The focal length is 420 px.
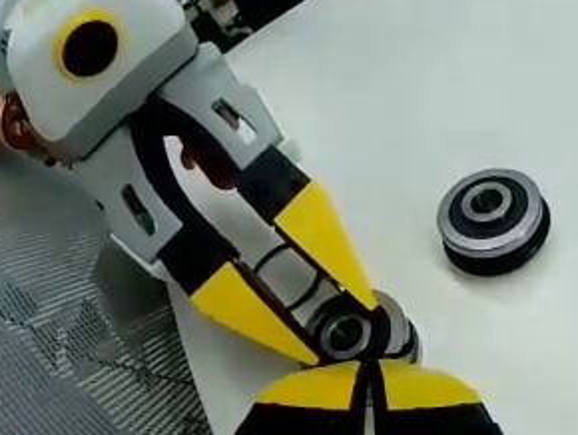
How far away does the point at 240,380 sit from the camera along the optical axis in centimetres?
18.0

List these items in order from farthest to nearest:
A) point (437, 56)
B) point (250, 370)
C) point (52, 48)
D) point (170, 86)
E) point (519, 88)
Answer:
1. point (437, 56)
2. point (519, 88)
3. point (250, 370)
4. point (170, 86)
5. point (52, 48)

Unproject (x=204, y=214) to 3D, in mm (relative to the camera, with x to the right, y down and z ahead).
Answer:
(-61, -1, 298)

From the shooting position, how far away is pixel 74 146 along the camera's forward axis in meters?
0.147

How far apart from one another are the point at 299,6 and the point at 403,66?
386 mm

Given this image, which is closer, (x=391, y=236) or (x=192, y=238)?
(x=192, y=238)

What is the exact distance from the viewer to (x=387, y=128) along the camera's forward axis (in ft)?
0.820

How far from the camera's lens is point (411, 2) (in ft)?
1.264

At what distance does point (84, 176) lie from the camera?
15.9 cm

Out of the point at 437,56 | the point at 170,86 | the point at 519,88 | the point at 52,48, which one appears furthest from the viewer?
the point at 437,56

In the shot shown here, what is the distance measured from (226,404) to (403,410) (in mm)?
113

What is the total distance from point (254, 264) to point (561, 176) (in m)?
0.161

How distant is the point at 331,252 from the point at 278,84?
0.960ft

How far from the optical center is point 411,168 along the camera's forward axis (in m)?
0.214

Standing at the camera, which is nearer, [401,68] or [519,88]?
[519,88]

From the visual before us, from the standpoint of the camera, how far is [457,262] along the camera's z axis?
152 mm

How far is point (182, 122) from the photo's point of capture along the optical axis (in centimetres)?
16.5

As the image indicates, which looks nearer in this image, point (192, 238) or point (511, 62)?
point (192, 238)

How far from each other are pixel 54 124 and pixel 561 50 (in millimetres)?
275

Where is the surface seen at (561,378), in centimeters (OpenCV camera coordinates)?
(8.2, 5.4, 10.6)

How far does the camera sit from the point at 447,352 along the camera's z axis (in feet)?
0.449

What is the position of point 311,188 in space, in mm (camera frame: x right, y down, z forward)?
(8, -10, 148)

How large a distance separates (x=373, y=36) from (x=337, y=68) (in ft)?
0.181
